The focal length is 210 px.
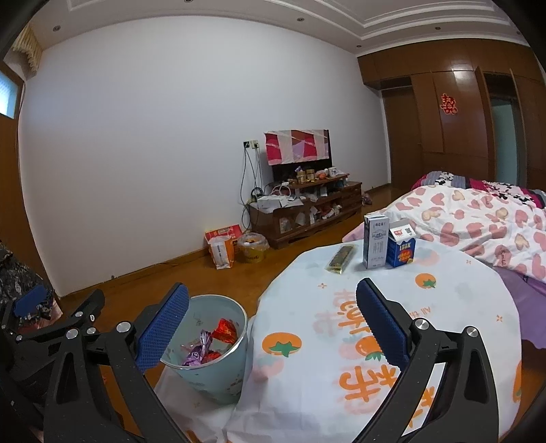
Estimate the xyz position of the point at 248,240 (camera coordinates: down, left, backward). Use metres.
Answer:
(0.146, 0.191, -1.887)

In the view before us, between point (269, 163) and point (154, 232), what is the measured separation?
4.452 feet

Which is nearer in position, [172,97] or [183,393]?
[183,393]

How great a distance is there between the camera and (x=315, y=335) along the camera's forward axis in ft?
1.043

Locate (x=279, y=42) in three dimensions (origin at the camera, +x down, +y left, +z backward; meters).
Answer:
(-2.442, -0.127, -2.055)

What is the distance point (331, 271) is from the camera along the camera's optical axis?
49.4 centimetres

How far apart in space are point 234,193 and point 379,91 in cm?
382.9

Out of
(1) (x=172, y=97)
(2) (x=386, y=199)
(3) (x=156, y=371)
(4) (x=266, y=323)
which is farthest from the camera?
(2) (x=386, y=199)

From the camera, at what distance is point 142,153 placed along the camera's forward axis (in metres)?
1.612

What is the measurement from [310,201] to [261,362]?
1966mm

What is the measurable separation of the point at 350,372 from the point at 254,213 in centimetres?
199.7

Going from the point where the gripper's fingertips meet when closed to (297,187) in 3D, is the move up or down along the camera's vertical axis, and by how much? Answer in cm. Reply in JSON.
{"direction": "up", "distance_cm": 39.4}

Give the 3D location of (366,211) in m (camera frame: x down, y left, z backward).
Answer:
(-0.179, -1.366, -2.756)

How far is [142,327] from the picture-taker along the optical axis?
0.070 meters

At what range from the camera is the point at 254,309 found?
1284 mm

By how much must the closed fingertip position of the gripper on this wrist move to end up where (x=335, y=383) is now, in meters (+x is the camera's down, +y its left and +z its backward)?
(0.182, -0.089, -0.088)

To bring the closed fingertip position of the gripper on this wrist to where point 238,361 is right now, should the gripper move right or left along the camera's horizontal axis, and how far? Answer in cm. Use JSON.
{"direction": "left", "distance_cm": 6.1}

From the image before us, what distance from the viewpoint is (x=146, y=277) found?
69.29 inches

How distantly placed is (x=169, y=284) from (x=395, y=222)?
1760 millimetres

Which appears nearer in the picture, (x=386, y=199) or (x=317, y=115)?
(x=317, y=115)

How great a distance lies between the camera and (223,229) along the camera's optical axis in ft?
6.756

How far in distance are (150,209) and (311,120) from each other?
87.99 inches

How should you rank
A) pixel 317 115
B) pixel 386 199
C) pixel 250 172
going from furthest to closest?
pixel 386 199, pixel 317 115, pixel 250 172

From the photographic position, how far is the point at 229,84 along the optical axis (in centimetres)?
189.6

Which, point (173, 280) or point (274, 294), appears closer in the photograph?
point (274, 294)

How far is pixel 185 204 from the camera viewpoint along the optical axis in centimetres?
193.5

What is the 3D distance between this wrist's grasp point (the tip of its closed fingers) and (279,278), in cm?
38.7
